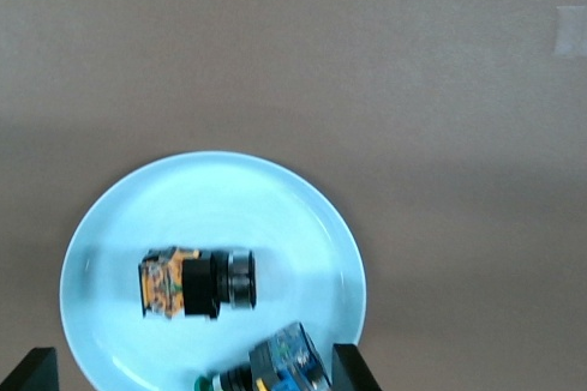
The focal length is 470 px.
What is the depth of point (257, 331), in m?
0.30
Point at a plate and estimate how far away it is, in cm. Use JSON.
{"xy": [227, 200], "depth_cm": 28.9}
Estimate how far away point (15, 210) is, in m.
0.29
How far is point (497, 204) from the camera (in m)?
0.29
